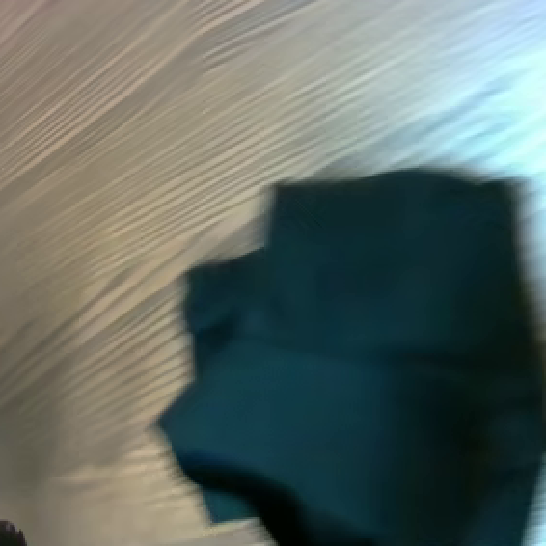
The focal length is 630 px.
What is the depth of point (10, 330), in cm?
48.0
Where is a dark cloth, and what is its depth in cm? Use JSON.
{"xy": [354, 425], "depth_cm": 27.8}
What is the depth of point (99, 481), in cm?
47.3
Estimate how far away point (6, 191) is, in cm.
45.3
